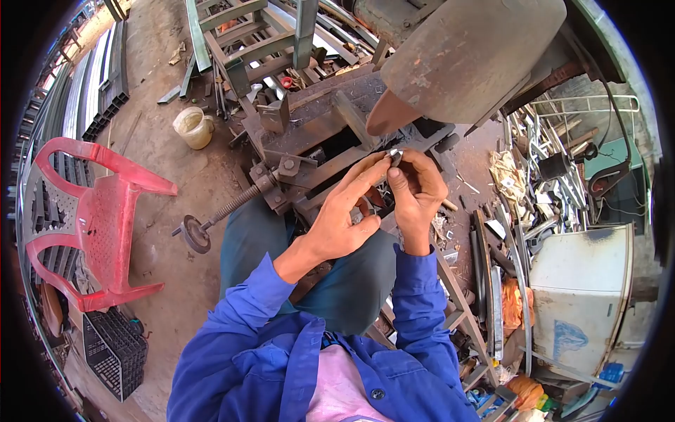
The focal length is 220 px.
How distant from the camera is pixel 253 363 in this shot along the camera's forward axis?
0.698ft

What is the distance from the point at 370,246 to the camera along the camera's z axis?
0.502 meters

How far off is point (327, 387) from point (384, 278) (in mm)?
333

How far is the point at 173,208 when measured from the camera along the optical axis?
74.6 centimetres

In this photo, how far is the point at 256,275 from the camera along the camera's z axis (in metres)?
0.323

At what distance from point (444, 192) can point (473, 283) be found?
3.262 feet

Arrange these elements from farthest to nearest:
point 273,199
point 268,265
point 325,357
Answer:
point 273,199
point 268,265
point 325,357

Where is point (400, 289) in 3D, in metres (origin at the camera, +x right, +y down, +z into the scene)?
(0.107, 0.136, 0.354)

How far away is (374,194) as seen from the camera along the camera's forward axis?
1.043ft

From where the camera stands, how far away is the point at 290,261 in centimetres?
30.0

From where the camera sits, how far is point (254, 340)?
0.302m

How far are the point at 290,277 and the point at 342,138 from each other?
1.565ft

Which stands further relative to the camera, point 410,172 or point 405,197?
point 410,172

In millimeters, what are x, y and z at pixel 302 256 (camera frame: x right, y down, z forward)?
(-51, 61, 293)

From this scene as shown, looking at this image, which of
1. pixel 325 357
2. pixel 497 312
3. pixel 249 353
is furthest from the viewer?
pixel 497 312

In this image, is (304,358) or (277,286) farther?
(277,286)

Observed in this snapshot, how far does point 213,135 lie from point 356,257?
0.814 m

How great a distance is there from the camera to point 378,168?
259mm

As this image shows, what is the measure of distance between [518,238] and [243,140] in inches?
52.52

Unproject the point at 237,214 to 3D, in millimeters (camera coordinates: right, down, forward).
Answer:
(-257, 4, 500)

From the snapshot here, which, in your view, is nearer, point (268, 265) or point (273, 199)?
point (268, 265)

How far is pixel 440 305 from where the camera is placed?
13.05 inches

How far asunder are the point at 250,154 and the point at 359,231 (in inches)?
29.05
